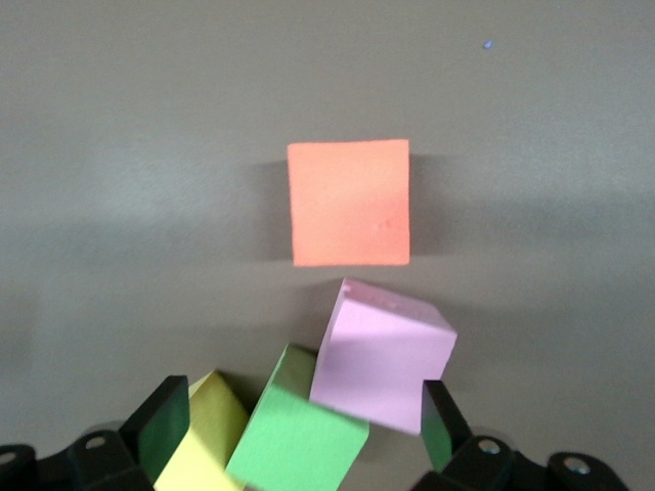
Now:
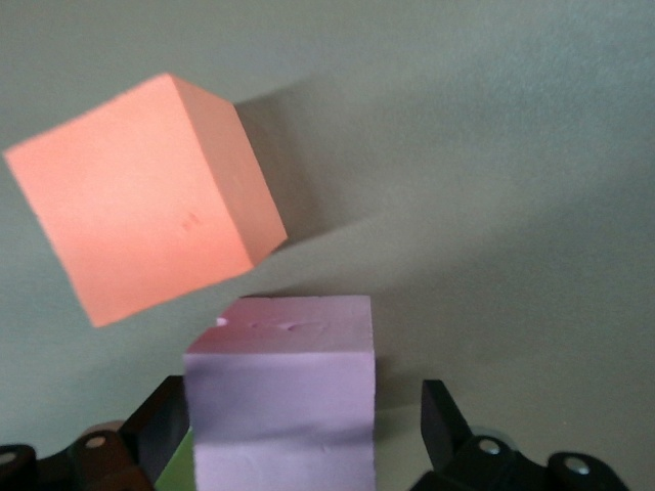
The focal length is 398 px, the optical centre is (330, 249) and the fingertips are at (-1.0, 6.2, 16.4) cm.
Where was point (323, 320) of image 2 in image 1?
[415, 309]
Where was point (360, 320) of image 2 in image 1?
[438, 316]
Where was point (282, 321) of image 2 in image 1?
[388, 301]
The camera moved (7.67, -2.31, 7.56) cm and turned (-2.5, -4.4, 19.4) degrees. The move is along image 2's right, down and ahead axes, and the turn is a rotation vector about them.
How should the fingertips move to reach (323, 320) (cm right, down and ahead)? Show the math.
Match in image 1: (415, 309)
Lens distortion: small
Without the rotation = (415, 309) rotated by (2.5, 4.4, -19.4) degrees = (459, 255)
Disparity in x = 459 - 323 = 136 px
Pixels from centre = 459 - 330 = 129 px
Depth = (focal length * move right - pixels from centre * move ahead) / disparity = (398 * 7.67 - 129 * 7.56) / 136 = (3052.66 - 975.24) / 136 = 2077.42 / 136 = 15.3 cm
Right of the camera = (x - centre x) * depth / focal length = (323 - 330) * 15.3 / 398 = -0.3 cm
Down from the camera = (y - centre y) * depth / focal length = (320 - 249) * 15.3 / 398 = 2.7 cm
From the fingertips = (right, down, depth) - fingertips = (-0.3, 2.7, 15.3) - (-1.0, 6.2, 16.4) = (0.7, -3.5, -1.1) cm
Between the fingers? no
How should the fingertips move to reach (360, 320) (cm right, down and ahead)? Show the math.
Match in image 1: (438, 316)
Lens distortion: small
Without the rotation = (438, 316) rotated by (2.5, 4.4, -19.4) degrees = (484, 254)
Disparity in x = 484 - 360 = 124 px
Pixels from centre = 484 - 330 = 154 px
Depth = (focal length * move right - pixels from centre * move ahead) / disparity = (398 * 7.67 - 154 * 7.56) / 124 = (3052.66 - 1164.24) / 124 = 1888.42 / 124 = 15.2 cm
Right of the camera = (x - centre x) * depth / focal length = (360 - 330) * 15.2 / 398 = 1.1 cm
Down from the camera = (y - centre y) * depth / focal length = (320 - 249) * 15.2 / 398 = 2.7 cm
From the fingertips = (right, down, depth) - fingertips = (1.1, 2.7, 15.2) - (-1.0, 6.2, 16.4) = (2.1, -3.5, -1.2) cm
Between the fingers? no
